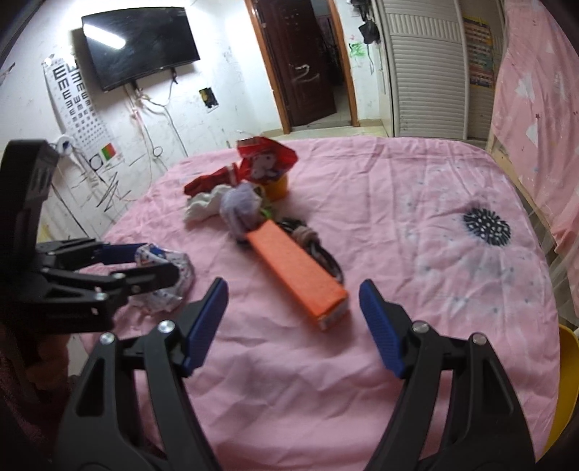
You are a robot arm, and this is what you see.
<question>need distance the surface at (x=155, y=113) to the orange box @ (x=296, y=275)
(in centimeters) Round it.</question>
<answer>Approximately 146cm.</answer>
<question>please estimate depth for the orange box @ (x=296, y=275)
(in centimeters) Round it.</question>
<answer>13cm or so.</answer>
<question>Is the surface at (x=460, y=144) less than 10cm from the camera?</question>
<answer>no</answer>
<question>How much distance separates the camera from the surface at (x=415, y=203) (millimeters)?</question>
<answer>Looks like 181mm.</answer>
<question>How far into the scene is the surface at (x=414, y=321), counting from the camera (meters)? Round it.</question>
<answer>It's about 0.07m away.</answer>
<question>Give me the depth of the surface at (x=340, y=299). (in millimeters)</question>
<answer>It's about 113mm away.</answer>
